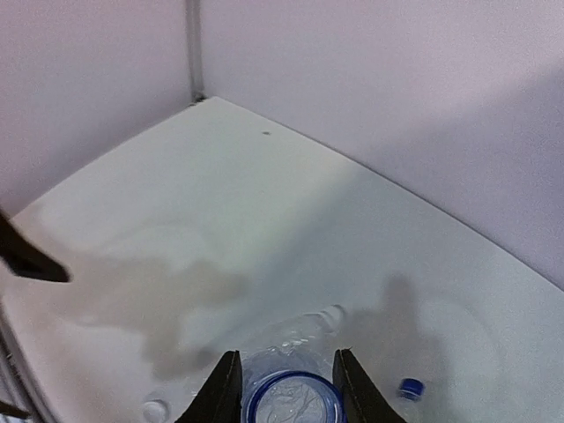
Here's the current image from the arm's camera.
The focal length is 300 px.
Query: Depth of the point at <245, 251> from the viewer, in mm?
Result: 460
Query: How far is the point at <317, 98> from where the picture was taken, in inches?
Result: 23.5
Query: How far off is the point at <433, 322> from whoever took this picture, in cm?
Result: 39.4
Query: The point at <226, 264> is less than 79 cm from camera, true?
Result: yes
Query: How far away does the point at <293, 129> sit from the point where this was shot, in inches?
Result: 27.2
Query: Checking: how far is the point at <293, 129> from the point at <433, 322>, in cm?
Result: 51.0
